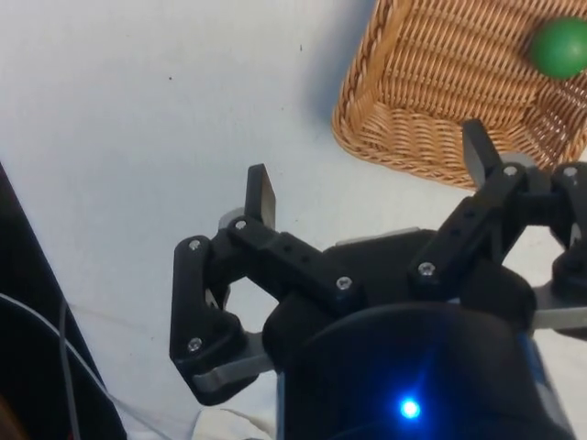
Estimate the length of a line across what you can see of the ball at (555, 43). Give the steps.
True size ≈ 4.4 cm
Edge pixels: (555, 17), (555, 80)
Apparent size = 80 − 17 = 63 px
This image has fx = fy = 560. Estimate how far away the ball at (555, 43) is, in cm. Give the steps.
Distance = focal length × true size / apparent size = 560 × 4.4 / 63 = 39.1 cm
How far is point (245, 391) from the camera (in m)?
0.781
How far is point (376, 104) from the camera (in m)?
0.465
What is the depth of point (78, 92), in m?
0.488
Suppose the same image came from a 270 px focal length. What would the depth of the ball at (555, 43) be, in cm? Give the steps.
Distance = focal length × true size / apparent size = 270 × 4.4 / 63 = 18.9 cm
